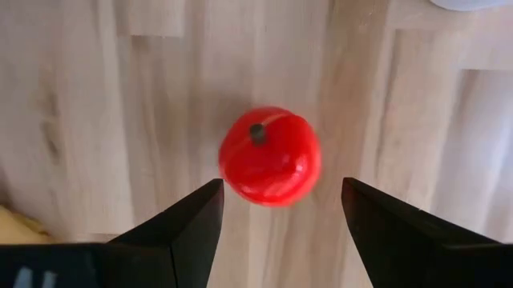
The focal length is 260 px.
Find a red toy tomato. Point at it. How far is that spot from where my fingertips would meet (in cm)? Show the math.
Where the fingertips would meet: at (286, 189), depth: about 10.9 cm
Red toy tomato: at (269, 151), depth: about 12.9 cm
Ahead = object depth - fingertip depth = 12.9 - 10.9 = 2.0 cm
Right of the fingertips: about -0.6 cm
Down from the fingertips: about -1.5 cm
Distance = sqrt(ahead^2 + right^2 + down^2) = sqrt(2.0^2 + (-0.6)^2 + (-1.5)^2) = 2.6 cm
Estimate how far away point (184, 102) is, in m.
0.175
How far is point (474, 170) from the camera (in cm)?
18.6
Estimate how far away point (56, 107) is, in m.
0.176
